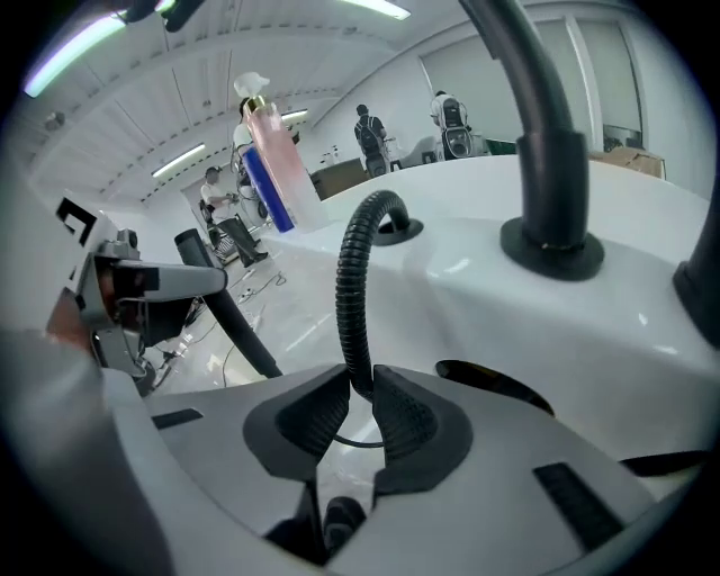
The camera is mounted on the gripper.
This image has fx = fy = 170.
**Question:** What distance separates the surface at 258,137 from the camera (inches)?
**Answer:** 6.8 inches.

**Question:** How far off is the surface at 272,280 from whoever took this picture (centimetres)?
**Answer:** 176.9 centimetres.

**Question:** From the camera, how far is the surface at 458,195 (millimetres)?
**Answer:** 603 millimetres.

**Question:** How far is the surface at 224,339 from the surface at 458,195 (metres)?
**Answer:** 1.848 metres.

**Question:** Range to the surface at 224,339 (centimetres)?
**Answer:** 117.5 centimetres.

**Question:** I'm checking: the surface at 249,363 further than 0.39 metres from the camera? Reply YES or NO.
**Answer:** YES.

